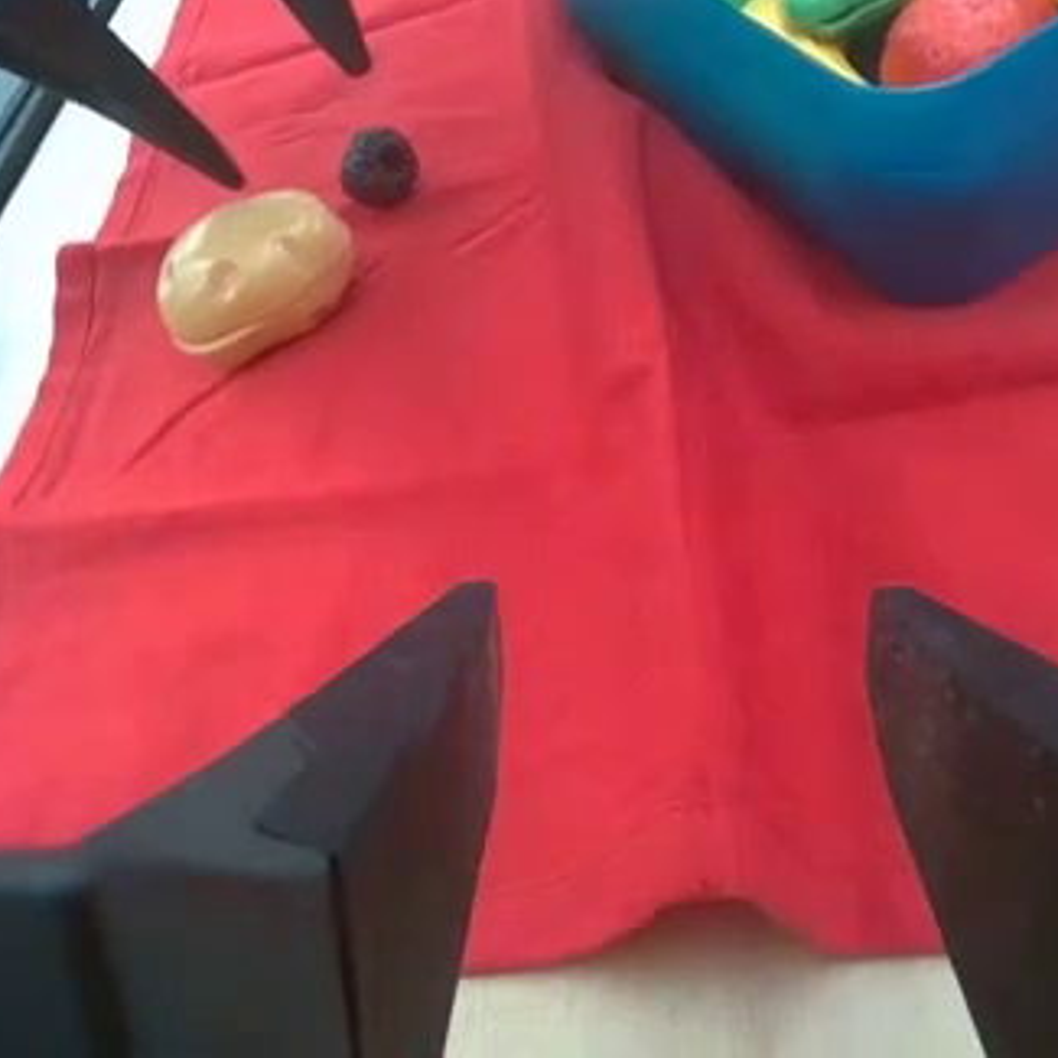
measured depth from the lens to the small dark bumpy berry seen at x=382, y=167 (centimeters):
32.6
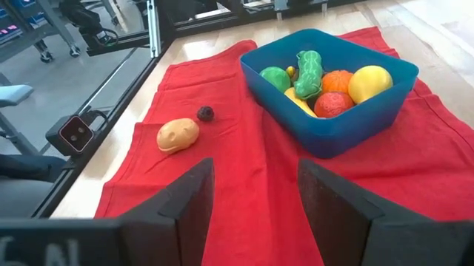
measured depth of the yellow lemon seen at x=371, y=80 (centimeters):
25.1
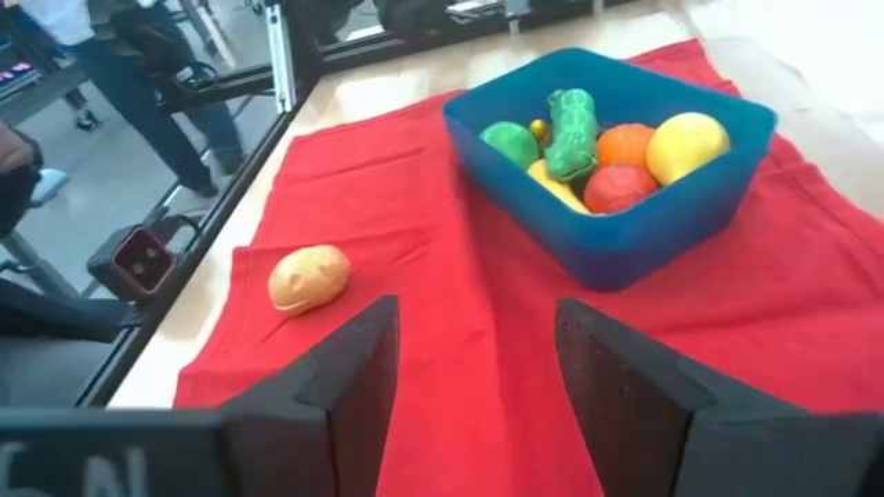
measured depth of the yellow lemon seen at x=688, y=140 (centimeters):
25.0
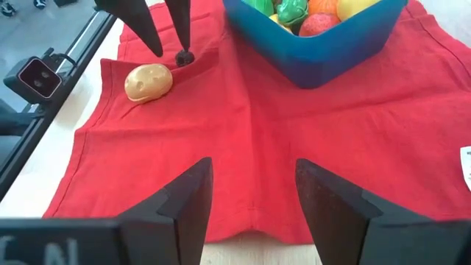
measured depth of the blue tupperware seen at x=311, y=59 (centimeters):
20.7
